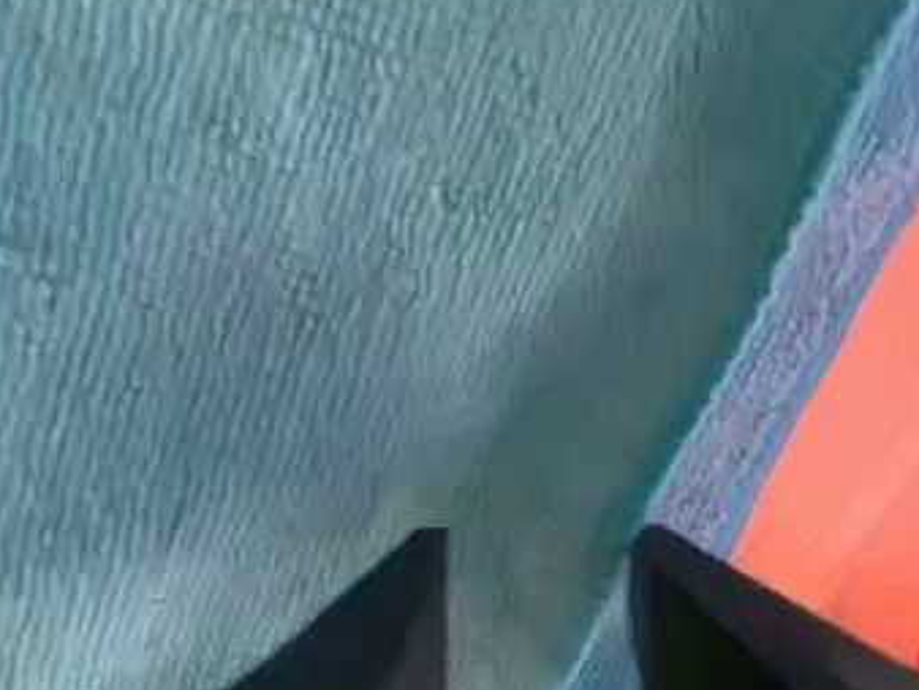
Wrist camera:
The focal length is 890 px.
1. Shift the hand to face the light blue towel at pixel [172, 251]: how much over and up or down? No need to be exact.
42 mm to the left; 38 mm up
